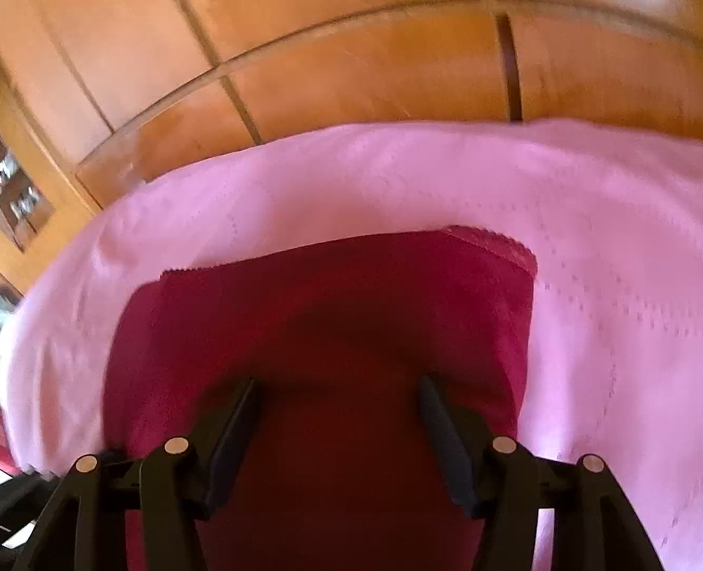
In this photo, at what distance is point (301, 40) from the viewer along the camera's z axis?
0.324 m

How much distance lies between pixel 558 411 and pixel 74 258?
2.323 ft

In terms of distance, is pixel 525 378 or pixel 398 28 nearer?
pixel 525 378

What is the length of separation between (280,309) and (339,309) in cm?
2.6

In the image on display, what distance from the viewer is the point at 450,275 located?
0.139m

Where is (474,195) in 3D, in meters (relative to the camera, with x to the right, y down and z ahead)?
(0.088, -0.064, 0.215)

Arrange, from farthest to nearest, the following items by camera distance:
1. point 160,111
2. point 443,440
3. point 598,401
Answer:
1. point 160,111
2. point 598,401
3. point 443,440

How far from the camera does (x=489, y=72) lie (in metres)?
0.286

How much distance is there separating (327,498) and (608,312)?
0.521 feet

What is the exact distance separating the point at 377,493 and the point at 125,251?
437 mm

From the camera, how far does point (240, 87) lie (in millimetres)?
401

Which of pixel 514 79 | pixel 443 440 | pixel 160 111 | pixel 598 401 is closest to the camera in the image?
pixel 443 440

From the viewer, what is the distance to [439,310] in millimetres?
130

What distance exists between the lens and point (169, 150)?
53.8 centimetres

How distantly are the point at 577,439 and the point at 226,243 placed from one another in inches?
11.50

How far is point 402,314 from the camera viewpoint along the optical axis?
0.428ft

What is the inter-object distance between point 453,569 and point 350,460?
5.6 cm

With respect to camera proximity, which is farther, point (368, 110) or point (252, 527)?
point (368, 110)

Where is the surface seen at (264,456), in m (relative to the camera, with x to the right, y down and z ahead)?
(-0.031, 0.062, 0.104)

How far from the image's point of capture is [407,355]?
121mm

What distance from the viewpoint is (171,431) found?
116mm

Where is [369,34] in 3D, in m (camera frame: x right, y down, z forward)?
(0.025, -0.293, 0.298)
